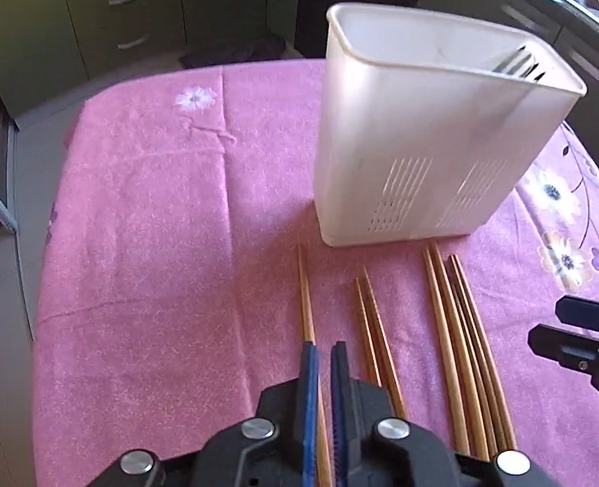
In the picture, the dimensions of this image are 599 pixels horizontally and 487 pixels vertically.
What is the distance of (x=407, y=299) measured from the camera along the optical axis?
0.26 meters

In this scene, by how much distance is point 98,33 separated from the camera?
124.8 cm

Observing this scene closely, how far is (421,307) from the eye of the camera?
256 mm

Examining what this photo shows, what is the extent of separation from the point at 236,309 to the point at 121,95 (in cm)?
28.2

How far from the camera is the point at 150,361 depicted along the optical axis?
225 millimetres

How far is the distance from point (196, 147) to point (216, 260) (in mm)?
117

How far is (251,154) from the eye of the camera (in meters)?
0.32

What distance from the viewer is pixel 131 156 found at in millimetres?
317

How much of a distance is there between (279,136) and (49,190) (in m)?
1.24

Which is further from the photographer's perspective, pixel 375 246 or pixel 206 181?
pixel 206 181

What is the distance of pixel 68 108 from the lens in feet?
4.66

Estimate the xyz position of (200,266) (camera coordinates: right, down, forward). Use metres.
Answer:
(-0.070, 0.016, 0.264)

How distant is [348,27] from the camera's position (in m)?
0.18

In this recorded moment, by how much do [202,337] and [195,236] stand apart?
78 millimetres

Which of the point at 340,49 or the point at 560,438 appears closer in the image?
the point at 340,49

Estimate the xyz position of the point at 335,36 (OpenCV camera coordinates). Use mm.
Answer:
(15, -93, 153)

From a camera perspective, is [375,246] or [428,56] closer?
[428,56]

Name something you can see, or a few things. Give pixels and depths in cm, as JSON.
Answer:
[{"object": "white utensil holder", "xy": [419, 164], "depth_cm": 20.3}, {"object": "single pale chopstick", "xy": [307, 301], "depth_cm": 25.3}]
